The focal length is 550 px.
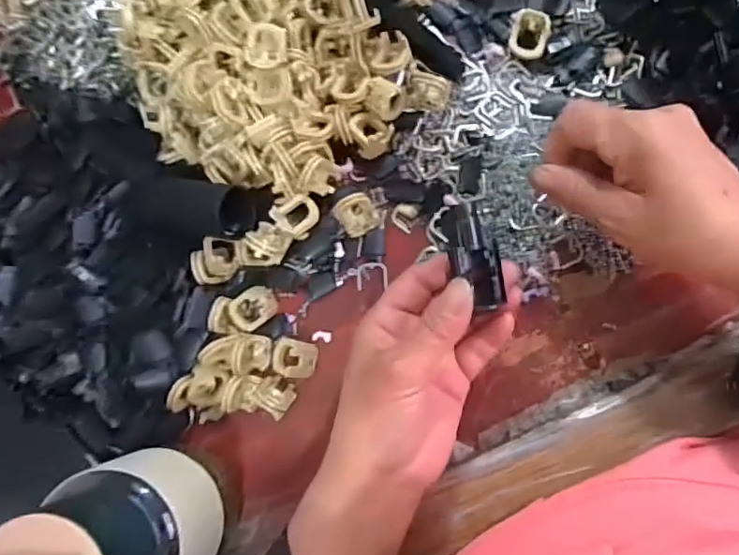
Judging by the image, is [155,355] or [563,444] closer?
[563,444]

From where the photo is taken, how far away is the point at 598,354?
0.306 meters

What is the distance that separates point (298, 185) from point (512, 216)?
128 millimetres

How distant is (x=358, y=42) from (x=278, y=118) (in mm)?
65

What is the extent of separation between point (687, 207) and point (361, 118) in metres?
0.195

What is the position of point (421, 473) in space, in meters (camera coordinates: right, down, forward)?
(0.026, 0.093, 0.260)

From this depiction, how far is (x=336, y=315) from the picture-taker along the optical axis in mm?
343

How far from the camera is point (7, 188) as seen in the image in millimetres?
364

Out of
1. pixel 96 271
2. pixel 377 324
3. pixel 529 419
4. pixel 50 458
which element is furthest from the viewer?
pixel 50 458

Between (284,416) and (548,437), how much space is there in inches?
6.21

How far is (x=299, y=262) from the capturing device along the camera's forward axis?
1.130 ft

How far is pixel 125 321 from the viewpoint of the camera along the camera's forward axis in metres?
0.340

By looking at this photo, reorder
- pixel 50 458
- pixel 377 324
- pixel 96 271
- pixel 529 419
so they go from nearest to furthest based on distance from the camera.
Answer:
1. pixel 377 324
2. pixel 529 419
3. pixel 96 271
4. pixel 50 458

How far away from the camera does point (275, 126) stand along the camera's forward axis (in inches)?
13.09

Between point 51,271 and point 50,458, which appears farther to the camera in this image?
point 50,458

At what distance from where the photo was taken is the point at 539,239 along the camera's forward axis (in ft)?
1.027

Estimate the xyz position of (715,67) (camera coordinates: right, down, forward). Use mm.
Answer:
(185, -113, 267)

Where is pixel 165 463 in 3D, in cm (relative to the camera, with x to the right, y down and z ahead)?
(-10.2, 9.5, 30.1)

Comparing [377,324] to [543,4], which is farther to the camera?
[543,4]

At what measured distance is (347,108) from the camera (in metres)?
0.327

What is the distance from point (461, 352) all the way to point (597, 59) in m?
0.189

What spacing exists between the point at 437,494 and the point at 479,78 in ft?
0.809

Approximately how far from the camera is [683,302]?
0.293m
